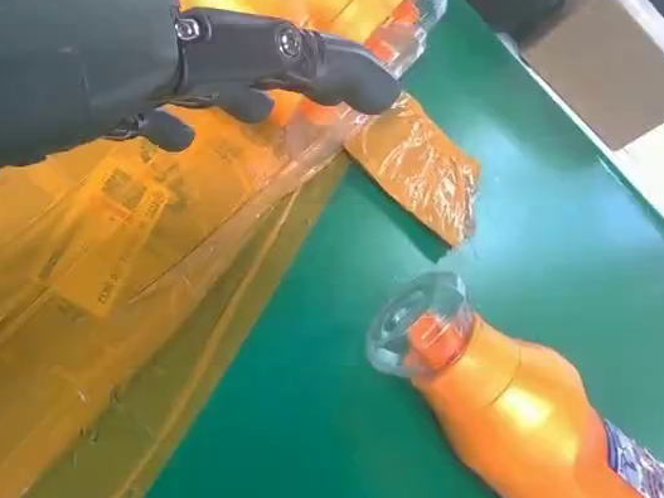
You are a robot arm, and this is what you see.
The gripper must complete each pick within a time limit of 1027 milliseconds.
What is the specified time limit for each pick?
1027 milliseconds
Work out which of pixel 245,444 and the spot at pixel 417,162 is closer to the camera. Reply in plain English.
Between the spot at pixel 417,162 and pixel 245,444, the nearer to the camera turns out to be pixel 245,444.
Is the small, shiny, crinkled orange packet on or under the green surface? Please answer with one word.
On
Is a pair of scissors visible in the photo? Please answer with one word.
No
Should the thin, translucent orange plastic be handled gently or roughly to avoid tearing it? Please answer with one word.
Gently
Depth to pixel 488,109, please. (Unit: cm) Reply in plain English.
Seen from the camera, pixel 488,109 lies at a depth of 57.7 cm.
